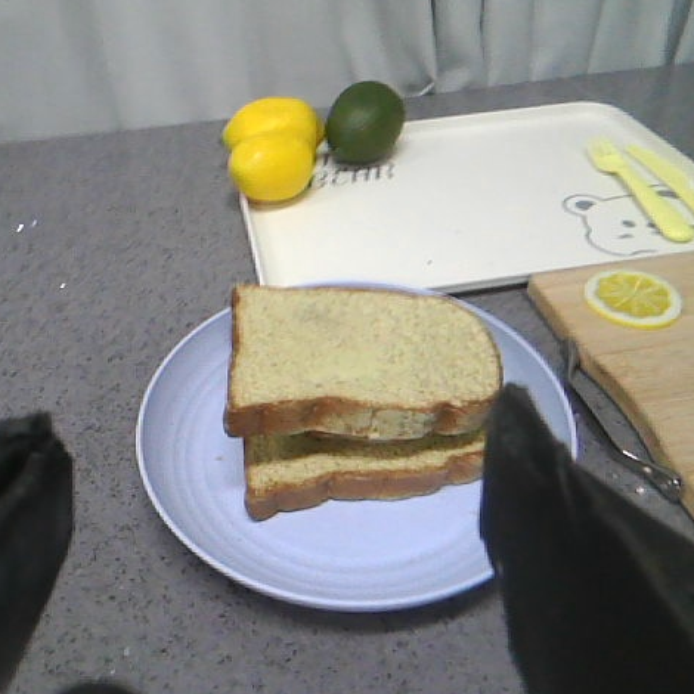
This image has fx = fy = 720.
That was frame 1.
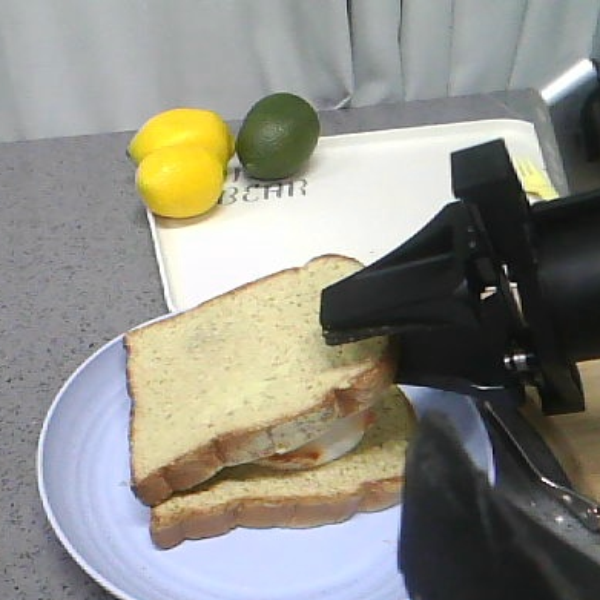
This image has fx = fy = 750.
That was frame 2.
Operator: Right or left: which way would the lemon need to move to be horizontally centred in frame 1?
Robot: left
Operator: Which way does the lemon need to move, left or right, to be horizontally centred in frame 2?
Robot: right
